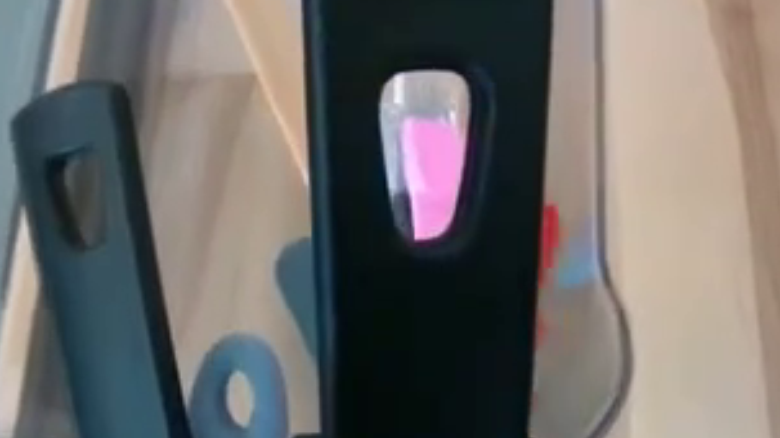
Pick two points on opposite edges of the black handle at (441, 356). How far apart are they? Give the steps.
Actual span: about 2.2 cm
Opposite edges: (320, 356), (531, 356)
Span in the image = 531 - 320 = 211 px
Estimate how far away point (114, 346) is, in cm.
16.0
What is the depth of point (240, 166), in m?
0.322
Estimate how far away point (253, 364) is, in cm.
29.6
